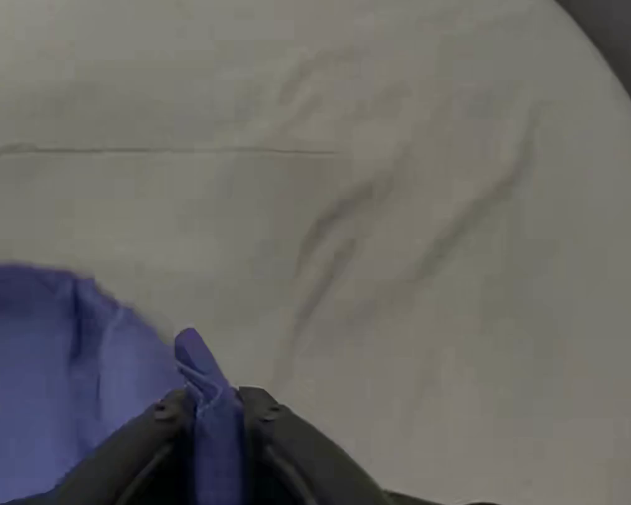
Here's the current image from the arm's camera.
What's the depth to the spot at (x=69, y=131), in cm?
Approximately 26.2 centimeters.
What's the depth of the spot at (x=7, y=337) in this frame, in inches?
Approximately 7.2 inches.
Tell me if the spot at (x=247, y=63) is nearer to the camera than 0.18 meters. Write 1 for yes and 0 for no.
0
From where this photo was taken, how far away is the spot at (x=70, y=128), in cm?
Approximately 26.4 centimeters.
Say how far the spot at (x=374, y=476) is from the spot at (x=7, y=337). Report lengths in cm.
Approximately 27.4 centimeters.
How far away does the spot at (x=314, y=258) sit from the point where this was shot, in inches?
Approximately 10.0 inches.
